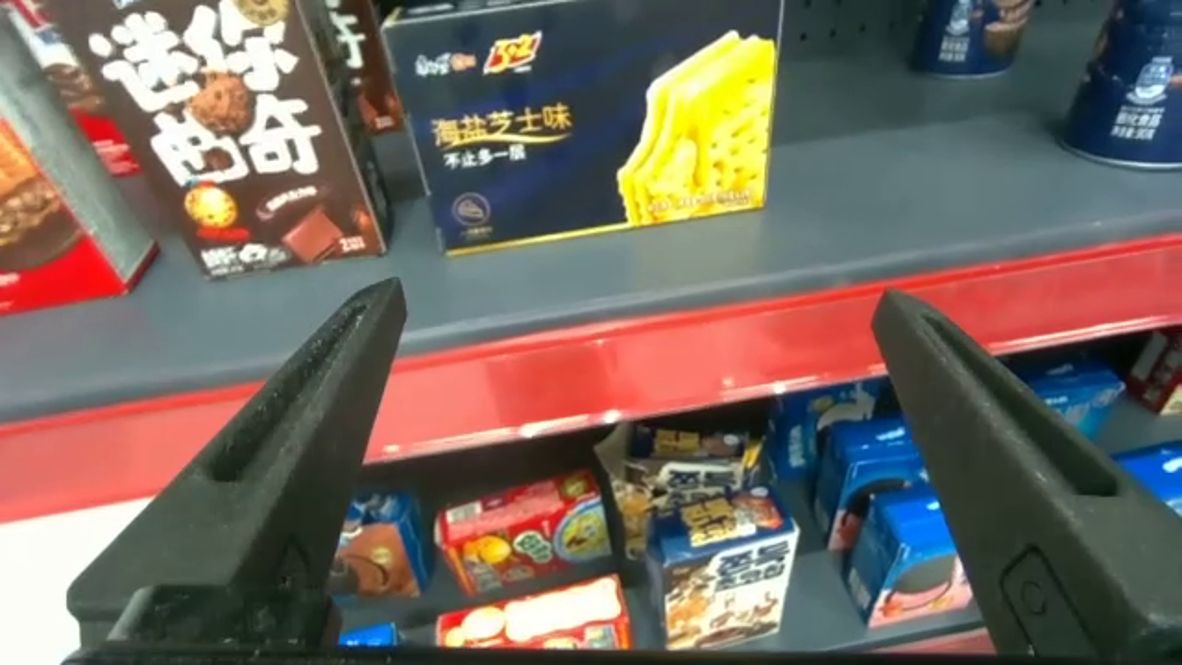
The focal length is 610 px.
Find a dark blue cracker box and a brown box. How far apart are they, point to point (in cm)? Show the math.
Dark blue cracker box: pixel (588, 102), depth ≈ 24.7 cm
Brown box: pixel (218, 72), depth ≈ 22.9 cm
Gap across the image ≈ 14.1 cm
Depth gap = 24.7 − 22.9 = 1.8 cm
Total distance = √(gap across the image² + depth gap²) = √(14.1² + 1.8²) = 14.2 cm
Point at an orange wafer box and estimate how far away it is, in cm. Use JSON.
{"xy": [573, 617], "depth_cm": 52.5}
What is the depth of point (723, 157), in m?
0.28
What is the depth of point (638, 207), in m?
0.28
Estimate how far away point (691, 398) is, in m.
0.26
